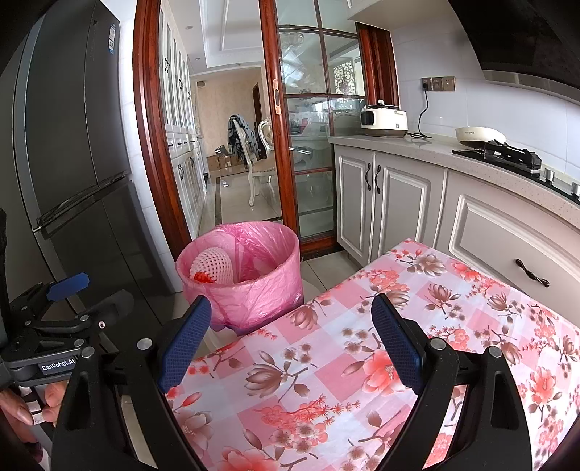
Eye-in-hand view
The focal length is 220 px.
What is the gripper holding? The gripper isn't holding anything.
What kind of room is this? A kitchen
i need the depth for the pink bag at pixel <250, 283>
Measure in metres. ~0.309 metres.
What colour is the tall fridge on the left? Dark grey or black
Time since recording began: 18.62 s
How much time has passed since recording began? 18.62 seconds have passed since recording began.
